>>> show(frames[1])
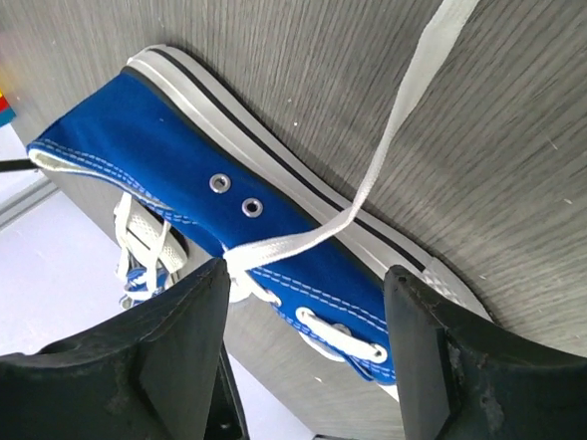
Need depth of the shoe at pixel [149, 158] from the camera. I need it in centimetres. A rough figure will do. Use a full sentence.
The distance from the camera to the shoe at pixel [149, 158] is 19 centimeters.
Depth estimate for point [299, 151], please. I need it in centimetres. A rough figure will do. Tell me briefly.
Point [299, 151] appears at a camera distance of 20 centimeters.
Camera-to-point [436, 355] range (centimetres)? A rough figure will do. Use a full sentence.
The estimated depth of point [436, 355] from the camera is 9 centimeters.
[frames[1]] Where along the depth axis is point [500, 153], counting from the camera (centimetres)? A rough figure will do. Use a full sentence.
From the look of it, point [500, 153] is 13 centimeters from the camera.
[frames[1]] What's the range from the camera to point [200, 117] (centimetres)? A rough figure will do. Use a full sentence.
Seen from the camera, point [200, 117] lies at a depth of 20 centimeters.
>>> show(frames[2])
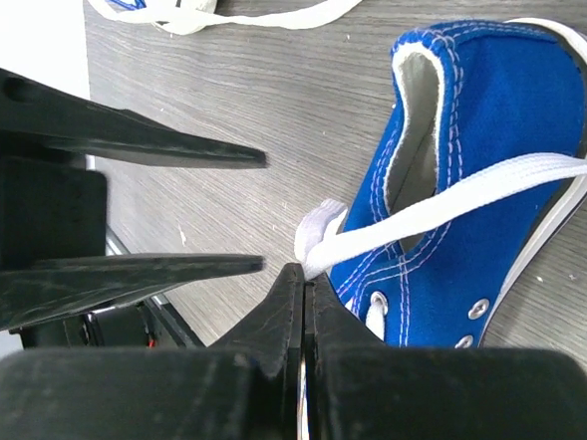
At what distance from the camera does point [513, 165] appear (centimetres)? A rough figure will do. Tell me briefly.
The z-distance from the camera to point [513, 165] is 11 centimeters.
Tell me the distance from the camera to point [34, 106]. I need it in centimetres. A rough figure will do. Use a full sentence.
From the look of it, point [34, 106] is 13 centimeters from the camera.
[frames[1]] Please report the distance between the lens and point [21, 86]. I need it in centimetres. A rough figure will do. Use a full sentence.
From where the picture was taken, point [21, 86] is about 49 centimeters away.
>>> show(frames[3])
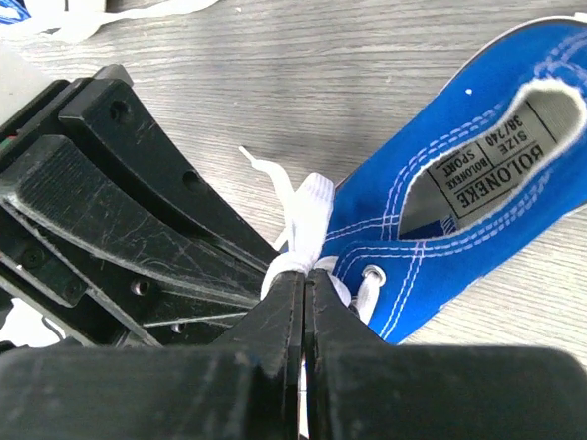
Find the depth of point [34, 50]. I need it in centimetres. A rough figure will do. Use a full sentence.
Seen from the camera, point [34, 50] lies at a depth of 42 centimeters.
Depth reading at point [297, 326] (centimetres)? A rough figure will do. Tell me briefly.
The range from the camera to point [297, 326] is 9 centimeters.
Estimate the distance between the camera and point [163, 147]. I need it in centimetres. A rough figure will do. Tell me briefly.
The camera's distance to point [163, 147] comes out to 15 centimeters.
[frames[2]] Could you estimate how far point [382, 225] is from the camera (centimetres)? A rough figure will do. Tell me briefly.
Looking through the camera, point [382, 225] is about 12 centimeters away.
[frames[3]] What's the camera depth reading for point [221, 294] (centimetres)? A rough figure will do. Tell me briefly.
The distance between the lens and point [221, 294] is 15 centimeters.
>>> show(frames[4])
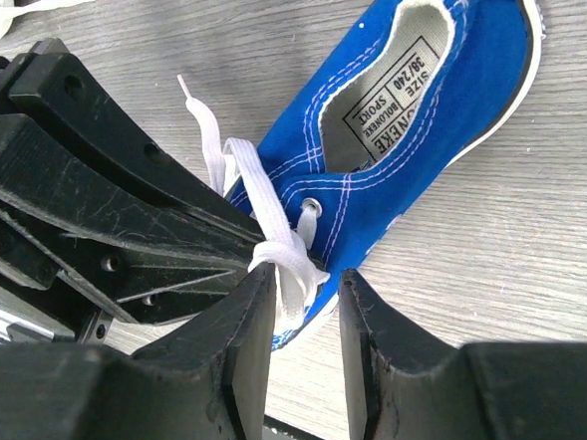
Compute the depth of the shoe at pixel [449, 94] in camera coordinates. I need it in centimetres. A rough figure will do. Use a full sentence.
The shoe at pixel [449, 94] has a depth from the camera of 12 centimeters.
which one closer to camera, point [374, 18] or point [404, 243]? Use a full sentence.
Comparing point [374, 18] and point [404, 243], the smaller distance from the camera belongs to point [374, 18].
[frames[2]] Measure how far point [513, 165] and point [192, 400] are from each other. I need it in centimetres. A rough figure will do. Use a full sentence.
Point [192, 400] lies at a distance from point [513, 165] of about 11 centimeters.
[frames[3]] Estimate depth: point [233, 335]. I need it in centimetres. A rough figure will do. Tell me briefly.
The camera is separated from point [233, 335] by 9 centimeters.
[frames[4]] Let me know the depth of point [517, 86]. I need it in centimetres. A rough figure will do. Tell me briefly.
The range from the camera to point [517, 86] is 14 centimeters.
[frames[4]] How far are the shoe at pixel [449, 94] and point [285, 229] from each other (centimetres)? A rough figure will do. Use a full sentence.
The Euclidean distance from the shoe at pixel [449, 94] to point [285, 229] measures 7 centimeters.
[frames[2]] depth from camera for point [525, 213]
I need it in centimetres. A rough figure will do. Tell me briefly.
Looking through the camera, point [525, 213] is about 12 centimeters away.
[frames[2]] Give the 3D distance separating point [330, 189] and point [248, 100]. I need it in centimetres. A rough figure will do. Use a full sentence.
The actual distance between point [330, 189] and point [248, 100] is close to 10 centimeters.
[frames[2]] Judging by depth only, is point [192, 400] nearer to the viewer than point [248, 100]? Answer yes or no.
yes
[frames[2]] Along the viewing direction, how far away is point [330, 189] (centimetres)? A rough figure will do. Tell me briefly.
The distance between the lens and point [330, 189] is 25 centimeters.
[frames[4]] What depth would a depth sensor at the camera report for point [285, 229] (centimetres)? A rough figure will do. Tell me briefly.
From the lens, point [285, 229] is about 16 centimeters away.
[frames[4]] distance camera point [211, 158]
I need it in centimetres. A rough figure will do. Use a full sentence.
Relative to the camera, point [211, 158] sits at a depth of 21 centimeters.
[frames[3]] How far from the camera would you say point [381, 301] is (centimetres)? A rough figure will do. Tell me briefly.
The depth of point [381, 301] is 16 centimeters.
